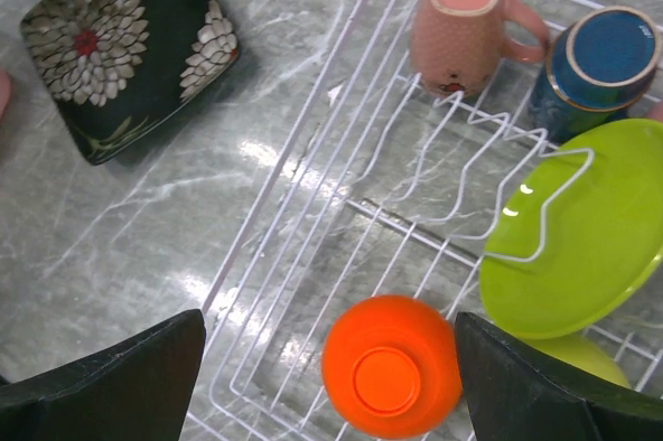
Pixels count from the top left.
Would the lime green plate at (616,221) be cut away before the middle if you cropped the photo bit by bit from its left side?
no
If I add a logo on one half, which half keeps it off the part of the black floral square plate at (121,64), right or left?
right
